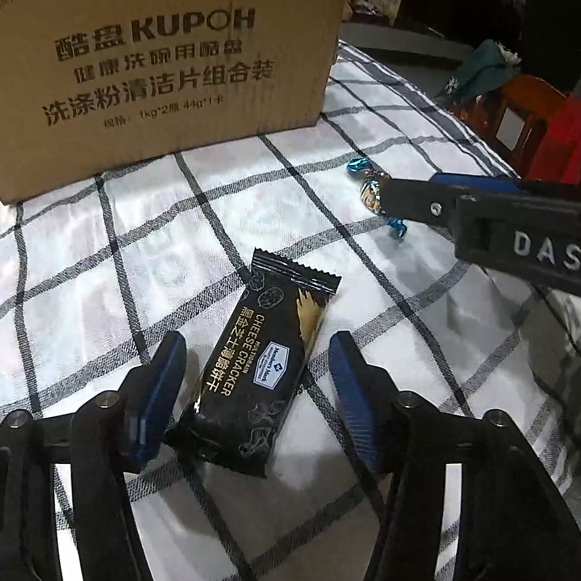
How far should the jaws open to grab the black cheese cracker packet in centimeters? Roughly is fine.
4 cm

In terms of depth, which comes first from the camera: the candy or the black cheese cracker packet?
the black cheese cracker packet

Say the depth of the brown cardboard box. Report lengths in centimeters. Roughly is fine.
13 cm

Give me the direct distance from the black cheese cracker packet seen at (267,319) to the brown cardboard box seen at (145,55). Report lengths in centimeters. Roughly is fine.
14 cm

